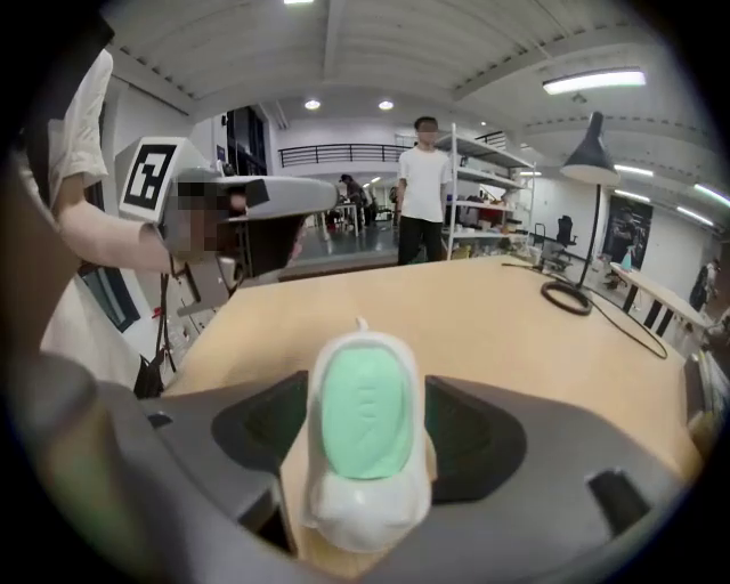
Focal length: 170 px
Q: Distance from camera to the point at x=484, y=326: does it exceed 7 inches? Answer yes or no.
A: Yes
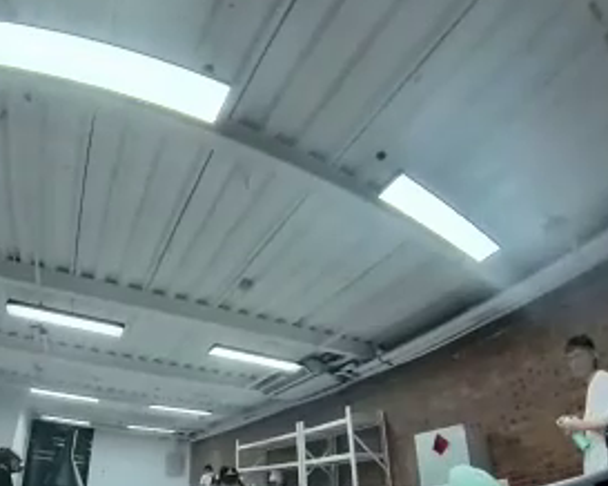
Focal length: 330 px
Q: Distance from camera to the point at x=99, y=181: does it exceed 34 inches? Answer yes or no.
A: Yes
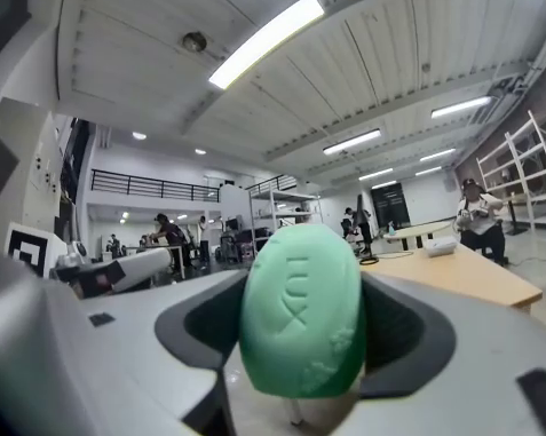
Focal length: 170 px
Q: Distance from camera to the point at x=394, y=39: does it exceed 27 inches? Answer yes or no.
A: Yes
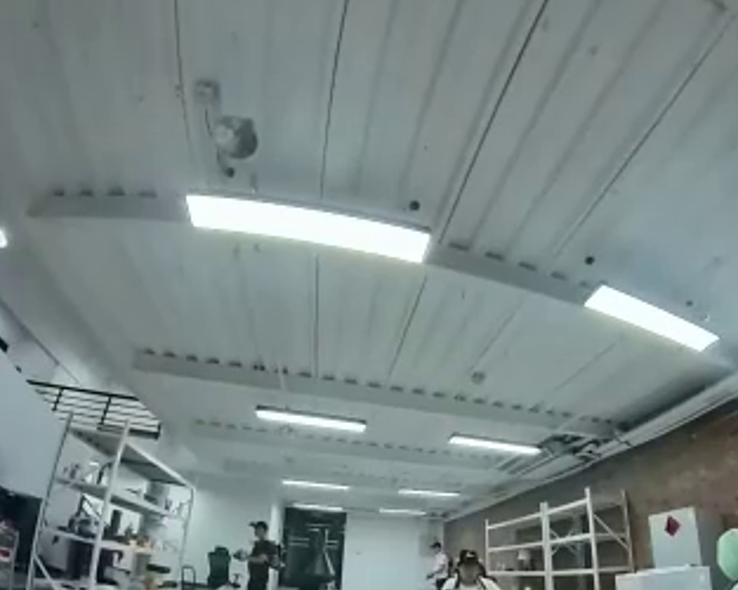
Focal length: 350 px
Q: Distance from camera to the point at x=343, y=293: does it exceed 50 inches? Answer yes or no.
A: Yes
